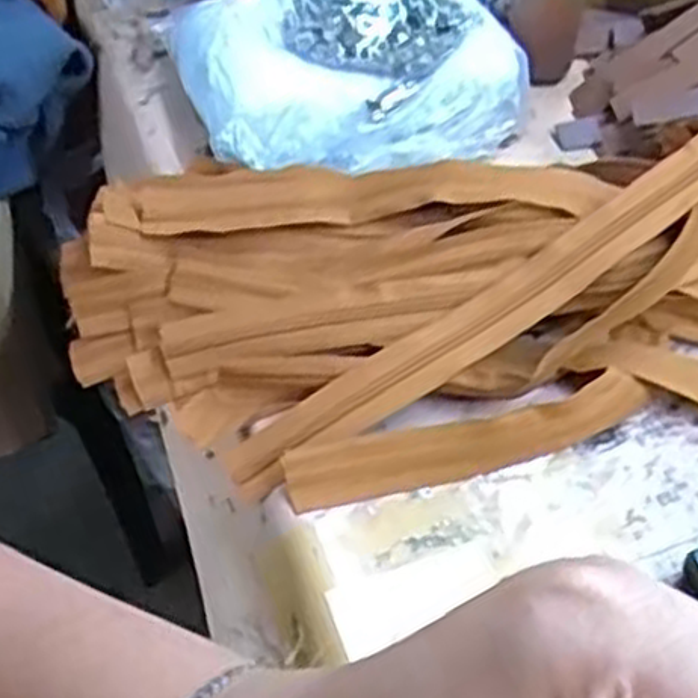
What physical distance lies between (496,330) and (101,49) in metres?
0.369

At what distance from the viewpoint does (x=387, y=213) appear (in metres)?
0.560

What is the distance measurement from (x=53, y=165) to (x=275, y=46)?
21.9cm

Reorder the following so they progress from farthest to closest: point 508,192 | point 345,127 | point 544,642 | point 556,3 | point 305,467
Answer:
point 556,3, point 345,127, point 508,192, point 305,467, point 544,642

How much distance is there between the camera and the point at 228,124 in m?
0.620

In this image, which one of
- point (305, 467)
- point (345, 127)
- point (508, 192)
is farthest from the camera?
point (345, 127)

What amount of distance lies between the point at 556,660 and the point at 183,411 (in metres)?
0.383

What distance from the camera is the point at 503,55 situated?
0.668m

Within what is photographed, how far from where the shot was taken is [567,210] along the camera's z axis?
1.805 feet

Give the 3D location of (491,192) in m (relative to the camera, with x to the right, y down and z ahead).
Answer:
(0.075, -0.082, 0.547)

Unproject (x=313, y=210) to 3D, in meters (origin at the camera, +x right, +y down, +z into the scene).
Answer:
(-0.019, -0.075, 0.563)

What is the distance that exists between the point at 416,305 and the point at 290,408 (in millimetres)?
85

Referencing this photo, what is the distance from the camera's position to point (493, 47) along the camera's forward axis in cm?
66.0

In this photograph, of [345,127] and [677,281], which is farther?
[345,127]

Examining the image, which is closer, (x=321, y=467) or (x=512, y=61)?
(x=321, y=467)

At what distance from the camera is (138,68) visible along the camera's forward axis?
2.330 feet

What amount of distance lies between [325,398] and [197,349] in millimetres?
72

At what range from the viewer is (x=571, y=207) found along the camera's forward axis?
1.804 ft

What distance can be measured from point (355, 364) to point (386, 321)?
0.029 meters

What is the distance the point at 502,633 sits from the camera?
0.171 m

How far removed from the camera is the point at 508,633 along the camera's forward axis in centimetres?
17.0

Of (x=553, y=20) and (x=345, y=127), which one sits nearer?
(x=345, y=127)

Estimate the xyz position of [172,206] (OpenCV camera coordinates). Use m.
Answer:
(-0.094, -0.076, 0.556)
